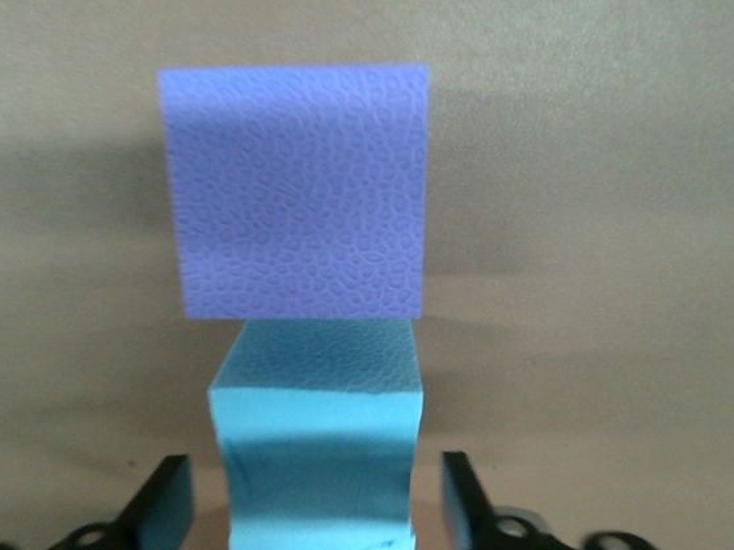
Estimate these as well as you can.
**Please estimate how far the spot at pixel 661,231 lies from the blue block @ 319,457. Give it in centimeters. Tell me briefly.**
Around 14.3 centimetres.

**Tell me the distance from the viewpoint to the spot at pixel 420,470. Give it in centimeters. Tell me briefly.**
I'd say 21.5 centimetres.

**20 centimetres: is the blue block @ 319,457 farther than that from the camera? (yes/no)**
No.

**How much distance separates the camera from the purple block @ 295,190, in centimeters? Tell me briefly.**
11.5 centimetres, roughly.

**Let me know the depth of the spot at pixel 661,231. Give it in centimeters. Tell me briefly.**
Around 18.4 centimetres.

